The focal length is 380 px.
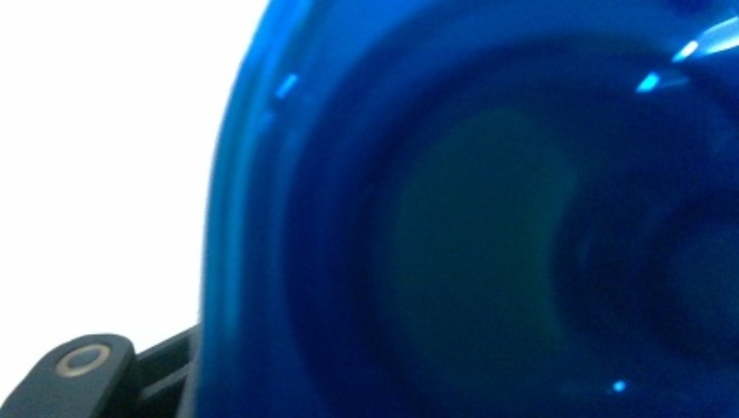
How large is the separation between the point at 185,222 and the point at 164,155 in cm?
4.2

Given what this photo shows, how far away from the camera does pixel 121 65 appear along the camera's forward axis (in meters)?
0.230

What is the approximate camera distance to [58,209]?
22.0cm

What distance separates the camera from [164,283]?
0.214 metres

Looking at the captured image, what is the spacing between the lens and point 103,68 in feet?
0.755

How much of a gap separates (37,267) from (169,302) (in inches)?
3.21

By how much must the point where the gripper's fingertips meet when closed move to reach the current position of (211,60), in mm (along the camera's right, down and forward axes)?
(-106, -98, 115)

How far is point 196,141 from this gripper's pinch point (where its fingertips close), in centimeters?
16.4

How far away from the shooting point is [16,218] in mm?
220

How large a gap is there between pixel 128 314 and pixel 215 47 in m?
0.165

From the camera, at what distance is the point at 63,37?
9.17 inches

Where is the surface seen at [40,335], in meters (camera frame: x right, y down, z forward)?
(-0.186, 0.071, 0.212)

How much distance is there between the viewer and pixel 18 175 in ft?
0.733

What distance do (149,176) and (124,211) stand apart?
0.080 feet

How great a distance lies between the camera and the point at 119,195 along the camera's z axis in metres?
0.221

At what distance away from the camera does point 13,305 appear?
0.704 feet

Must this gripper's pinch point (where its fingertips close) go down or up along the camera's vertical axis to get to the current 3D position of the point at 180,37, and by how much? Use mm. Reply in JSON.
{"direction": "up", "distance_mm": 113}

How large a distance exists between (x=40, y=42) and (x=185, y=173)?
12.7cm

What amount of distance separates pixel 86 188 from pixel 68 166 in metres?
0.018

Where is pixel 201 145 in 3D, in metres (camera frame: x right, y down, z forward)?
(-0.099, -0.038, 0.223)

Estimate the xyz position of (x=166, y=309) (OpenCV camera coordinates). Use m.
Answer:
(-0.115, 0.056, 0.212)
